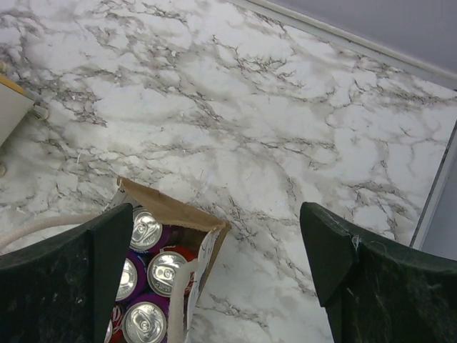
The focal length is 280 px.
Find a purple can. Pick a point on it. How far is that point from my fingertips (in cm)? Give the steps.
Where the fingertips would meet: at (216, 207), depth ≈ 14.9 cm
Purple can: at (133, 281), depth ≈ 34.5 cm
Forward = object depth - fingertip depth = 34.5 - 14.9 = 19.6 cm
Right of the fingertips ≈ -11.2 cm
Down from the fingertips ≈ 11.6 cm
Distance = √(forward² + right² + down²) = √(19.6² + (-11.2)² + 11.6²) = 25.4 cm
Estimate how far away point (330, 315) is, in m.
0.11
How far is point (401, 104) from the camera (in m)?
0.49
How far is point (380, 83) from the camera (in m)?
0.50
